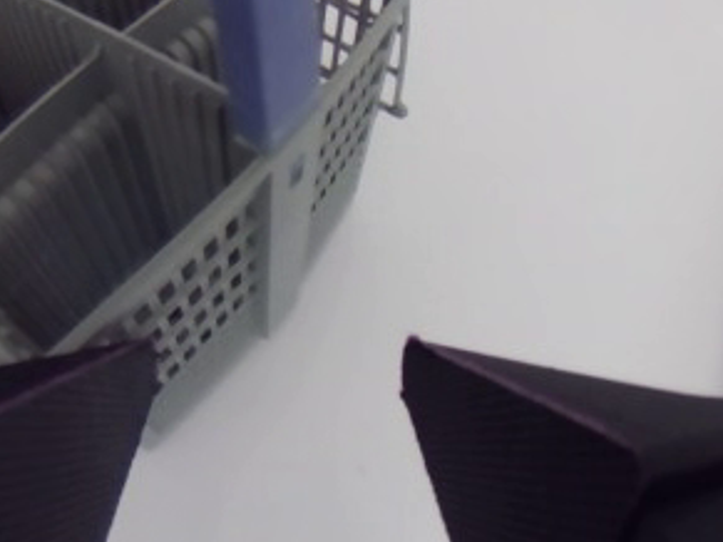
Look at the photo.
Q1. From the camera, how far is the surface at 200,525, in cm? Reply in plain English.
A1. It's 18.5 centimetres away.

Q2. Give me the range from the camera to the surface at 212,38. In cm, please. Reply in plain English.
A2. It's about 17.9 centimetres away.

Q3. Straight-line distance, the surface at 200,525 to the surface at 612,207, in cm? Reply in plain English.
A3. Just about 24.2 centimetres.

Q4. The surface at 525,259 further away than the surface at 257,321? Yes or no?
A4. yes

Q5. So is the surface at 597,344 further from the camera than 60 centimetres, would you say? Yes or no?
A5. no

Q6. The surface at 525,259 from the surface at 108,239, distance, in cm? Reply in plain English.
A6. They're about 17.8 centimetres apart.

